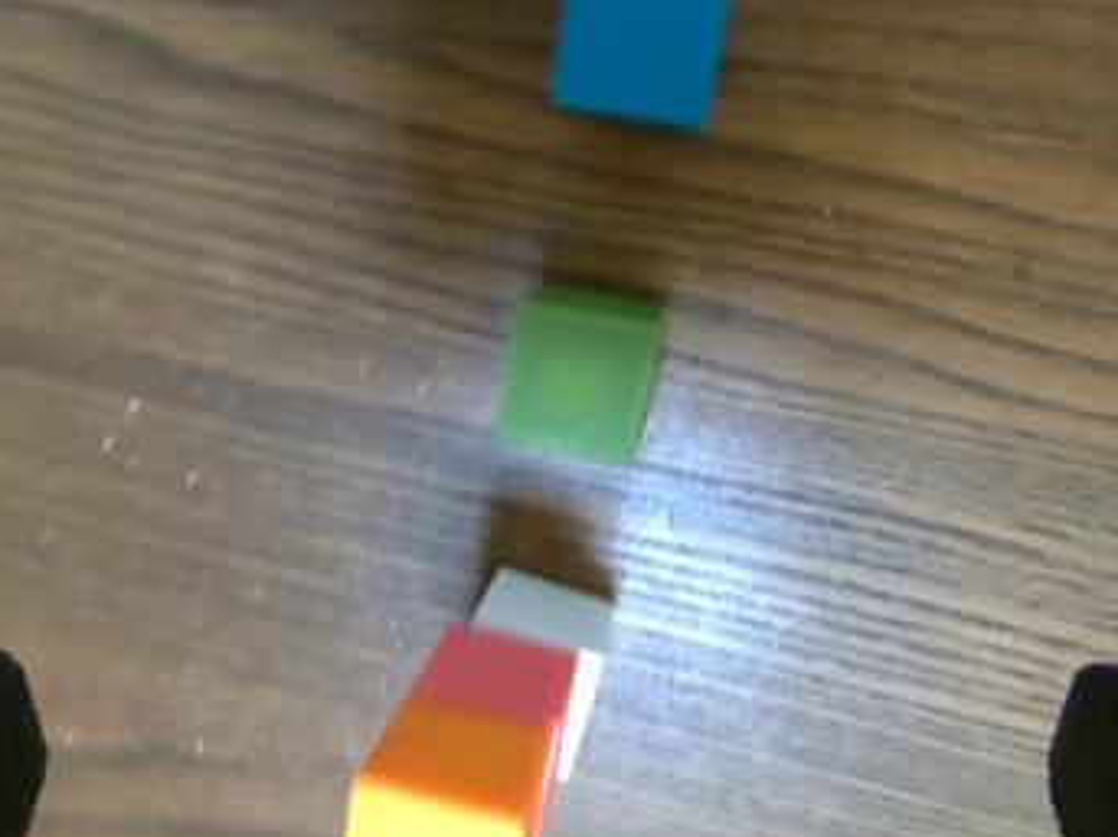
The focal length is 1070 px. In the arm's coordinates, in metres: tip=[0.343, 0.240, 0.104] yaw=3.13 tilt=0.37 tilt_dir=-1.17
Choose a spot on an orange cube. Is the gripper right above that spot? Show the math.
Orange cube: at (452, 783)
Going straight down, the gripper lands at: (638, 447)
Offset right in the picture ≈ -0.021 m
Offset up in the picture ≈ -0.037 m
Picture right, in the arm's axes = (cos(yaw), sin(yaw)) = (cos(3.13), sin(3.13)) = (-1.000, 0.012)
Picture up, in the arm's axes = (-sin(yaw), cos(yaw)) = (-0.012, -1.000)
Move = offset right * picture right + offset up * picture up = -0.021 * (-1.000, 0.012) + (-0.037) * (-0.012, -1.000) = (0.021, 0.037) m
New position = tip + move = (0.343, 0.240) + (0.021, 0.037) = (0.364, 0.277) m
Length of the move = sqrt(0.021^2 + 0.037^2) = 0.043 m
Lined up (within 0.02 m)? 0.043 >= 0.02, so no
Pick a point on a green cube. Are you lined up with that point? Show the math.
Green cube: at (590, 338)
Going straight down, the gripper lands at: (638, 447)
Offset right in the picture ≈ -0.006 m
Offset up in the picture ≈ 0.025 m
Picture right, in the arm's axes = (cos(yaw), sin(yaw)) = (cos(3.13), sin(3.13)) = (-1.000, 0.012)
Picture up, in the arm's axes = (-sin(yaw), cos(yaw)) = (-0.012, -1.000)
Move = offset right * picture right + offset up * picture up = -0.006 * (-1.000, 0.012) + 0.025 * (-0.012, -1.000) = (0.006, -0.025) m
New position = tip + move = (0.343, 0.240) + (0.006, -0.025) = (0.349, 0.215) m
Length of the move = sqrt(0.006^2 + (-0.025)^2) = 0.026 m
Lined up (within 0.02 m)? 0.026 >= 0.02, so no
